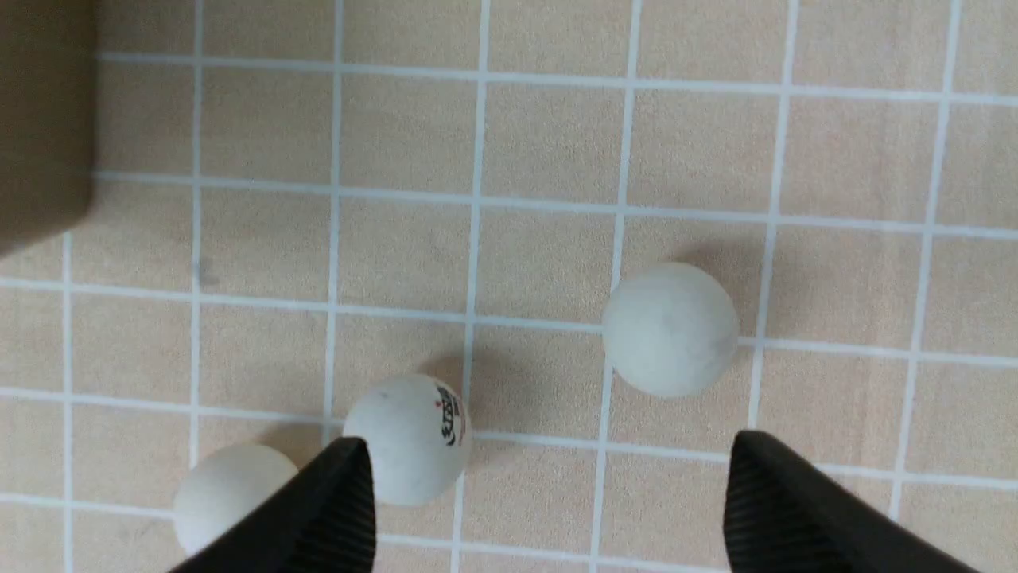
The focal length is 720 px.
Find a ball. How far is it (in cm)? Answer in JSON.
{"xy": [670, 321], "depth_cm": 19.8}
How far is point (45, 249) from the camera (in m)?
0.253
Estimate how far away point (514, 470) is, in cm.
24.7
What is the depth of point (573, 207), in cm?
23.5
